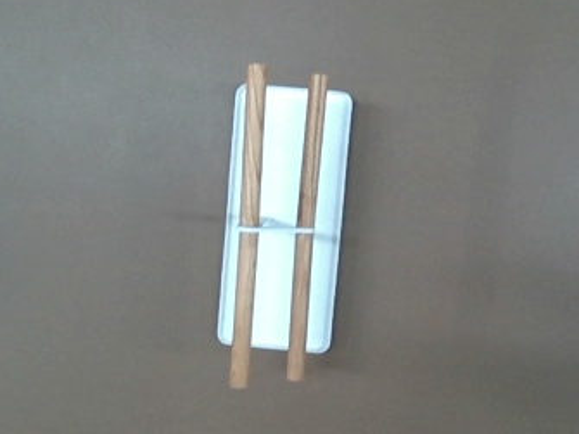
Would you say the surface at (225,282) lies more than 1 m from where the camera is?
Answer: No
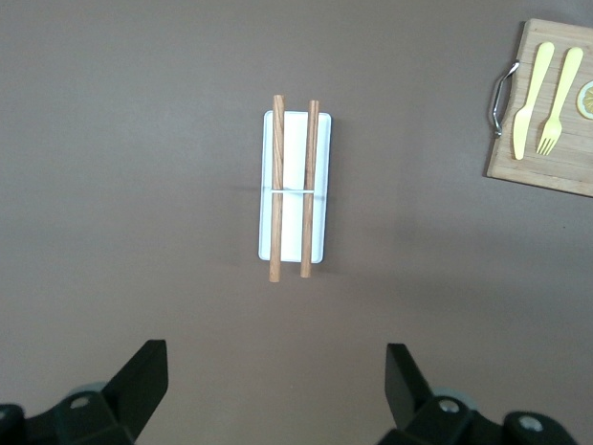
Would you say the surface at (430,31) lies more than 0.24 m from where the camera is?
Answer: Yes
